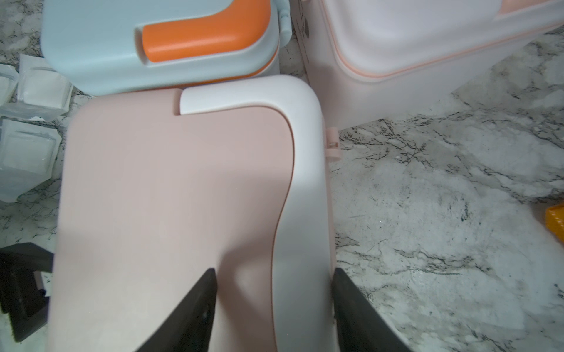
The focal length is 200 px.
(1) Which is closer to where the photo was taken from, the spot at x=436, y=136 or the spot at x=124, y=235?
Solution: spot at x=124, y=235
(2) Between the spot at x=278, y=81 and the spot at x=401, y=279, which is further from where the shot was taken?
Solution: spot at x=401, y=279
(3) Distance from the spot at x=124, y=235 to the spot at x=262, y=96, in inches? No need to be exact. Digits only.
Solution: 4
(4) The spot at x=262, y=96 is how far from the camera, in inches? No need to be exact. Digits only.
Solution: 4
